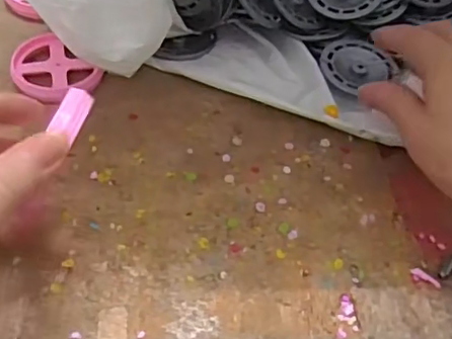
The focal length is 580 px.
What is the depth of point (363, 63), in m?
0.429
